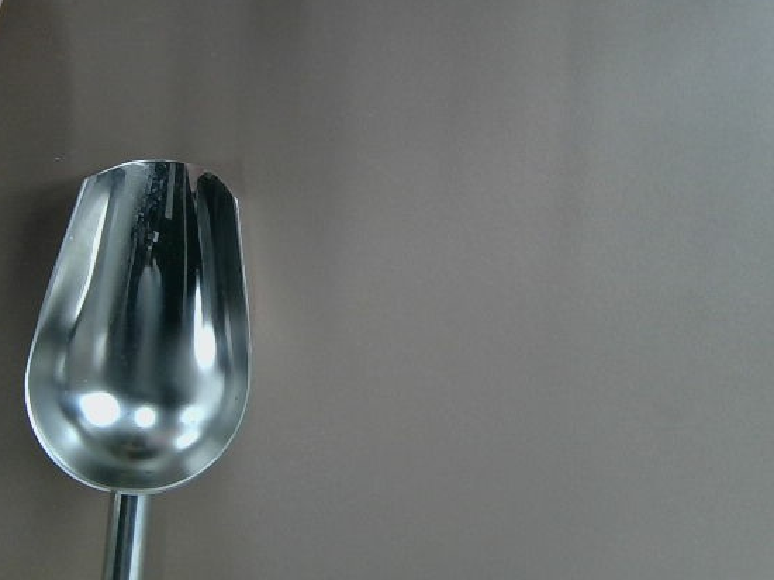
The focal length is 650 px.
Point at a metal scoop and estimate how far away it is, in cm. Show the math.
Pixel: (137, 369)
Edge pixels: (27, 375), (249, 375)
Size in pixels = 249 - 27 = 222 px
Real size ≈ 9.6 cm
Distance from the camera = focal length * real size / size in pixels = 650 * 9.6 / 222 = 28.1 cm
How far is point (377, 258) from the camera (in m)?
0.323
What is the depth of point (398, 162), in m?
0.318
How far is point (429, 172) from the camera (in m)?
0.319
